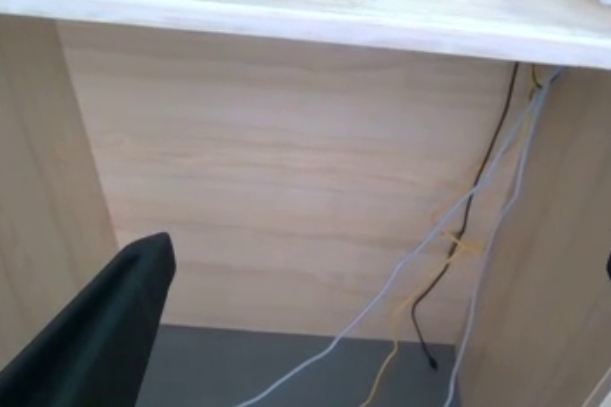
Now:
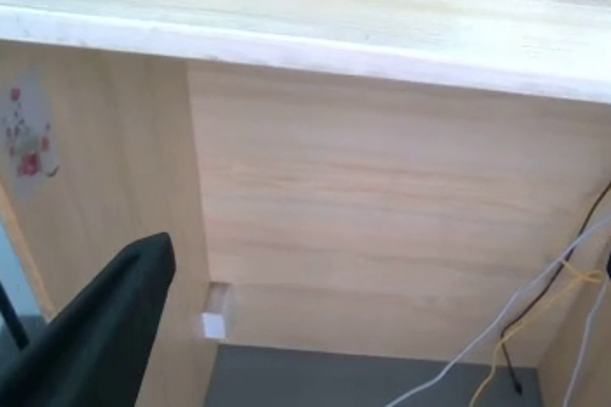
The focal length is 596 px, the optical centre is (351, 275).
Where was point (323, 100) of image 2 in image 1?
[196, 75]
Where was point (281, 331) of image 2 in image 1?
[199, 308]
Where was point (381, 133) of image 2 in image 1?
[258, 107]
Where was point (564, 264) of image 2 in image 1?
[457, 239]
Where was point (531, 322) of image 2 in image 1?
[440, 298]
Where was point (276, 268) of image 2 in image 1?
[183, 244]
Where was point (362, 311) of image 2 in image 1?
[273, 288]
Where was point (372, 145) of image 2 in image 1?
[252, 120]
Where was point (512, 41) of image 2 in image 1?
out of view
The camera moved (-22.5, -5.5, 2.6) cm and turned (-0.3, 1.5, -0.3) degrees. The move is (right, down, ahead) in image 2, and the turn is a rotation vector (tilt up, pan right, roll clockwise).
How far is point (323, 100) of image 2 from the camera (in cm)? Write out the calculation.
In image 1: (196, 75)
Lens distortion: small
With the camera's turn undone = (196, 75) rotated by (0.3, -1.5, 0.3) degrees = (180, 69)
Parallax in x = 180 - 323 = -143 px
Pixels from centre = 180 - 351 = -171 px
Depth = (focal length * move right - pixels from centre * move ahead) / parallax = (596 * (-22.5) - (-171) * 2.6) / (-143) = (-13410 - (-444.6)) / (-143) = -12965.4 / (-143) = 90.7 cm
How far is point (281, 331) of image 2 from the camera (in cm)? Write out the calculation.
In image 1: (199, 308)
Lens distortion: small
With the camera's turn undone = (199, 308) rotated by (0.3, -1.5, 0.3) degrees = (182, 304)
Parallax in x = 182 - 281 = -99 px
Pixels from centre = 182 - 351 = -169 px
Depth = (focal length * move right - pixels from centre * move ahead) / parallax = (596 * (-22.5) - (-169) * 2.6) / (-99) = (-13410 - (-439.4)) / (-99) = -12970.6 / (-99) = 131.0 cm
